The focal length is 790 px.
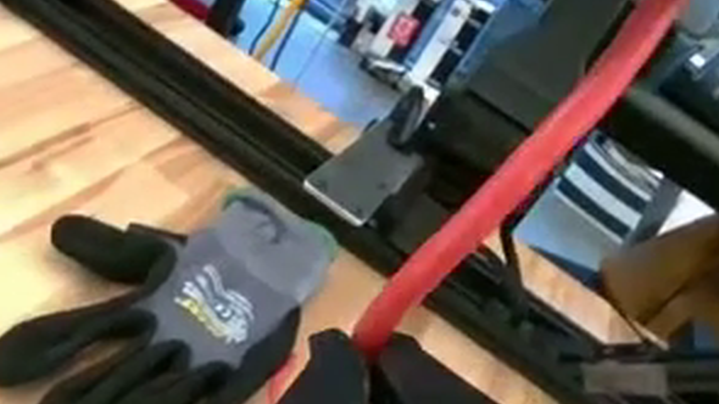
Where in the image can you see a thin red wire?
(537, 159)

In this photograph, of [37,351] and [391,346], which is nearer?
[391,346]

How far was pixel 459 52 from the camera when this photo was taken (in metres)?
3.102

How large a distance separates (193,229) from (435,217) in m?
0.158

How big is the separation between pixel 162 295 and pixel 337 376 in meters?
0.318

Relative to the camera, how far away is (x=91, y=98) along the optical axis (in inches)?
21.07

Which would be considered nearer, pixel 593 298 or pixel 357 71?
pixel 593 298

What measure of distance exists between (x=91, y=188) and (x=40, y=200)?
3.7cm

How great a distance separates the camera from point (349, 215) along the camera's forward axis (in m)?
0.542

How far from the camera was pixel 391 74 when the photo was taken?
3.117m

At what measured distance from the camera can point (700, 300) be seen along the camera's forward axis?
1.211 m

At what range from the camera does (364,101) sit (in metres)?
2.939

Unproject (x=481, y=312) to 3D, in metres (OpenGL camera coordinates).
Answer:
(0.080, -0.075, -0.543)

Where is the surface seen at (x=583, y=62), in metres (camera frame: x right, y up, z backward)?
(0.132, 0.083, -0.493)

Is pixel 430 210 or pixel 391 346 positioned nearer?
pixel 391 346

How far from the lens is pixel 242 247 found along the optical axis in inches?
18.07

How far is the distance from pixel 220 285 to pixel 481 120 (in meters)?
0.189

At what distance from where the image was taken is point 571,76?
19.37 inches
